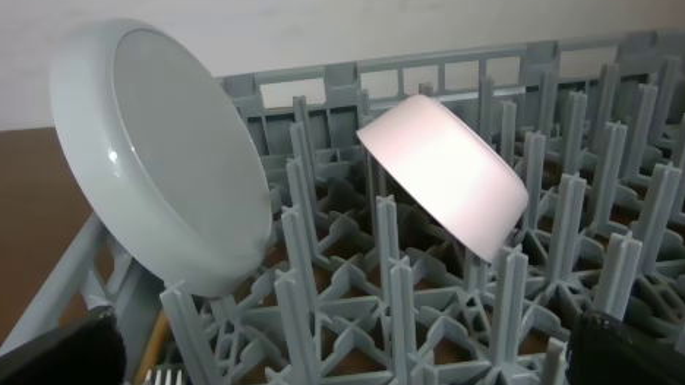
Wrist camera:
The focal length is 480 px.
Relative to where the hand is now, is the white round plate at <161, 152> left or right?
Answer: left
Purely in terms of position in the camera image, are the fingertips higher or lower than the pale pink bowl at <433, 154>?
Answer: lower
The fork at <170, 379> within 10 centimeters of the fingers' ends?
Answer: no
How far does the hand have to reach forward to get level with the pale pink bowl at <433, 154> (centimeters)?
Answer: about 17.1 centimeters
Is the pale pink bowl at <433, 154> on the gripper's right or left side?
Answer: right
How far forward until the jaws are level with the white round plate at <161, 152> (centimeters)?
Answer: about 15.3 centimeters
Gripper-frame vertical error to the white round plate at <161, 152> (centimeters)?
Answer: down: 2.8 centimeters
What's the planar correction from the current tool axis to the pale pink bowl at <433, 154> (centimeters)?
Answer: right: 4.7 centimeters and down: 3.7 centimeters
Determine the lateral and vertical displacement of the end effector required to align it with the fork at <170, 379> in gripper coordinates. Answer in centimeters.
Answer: left: 9.2 centimeters and down: 13.5 centimeters
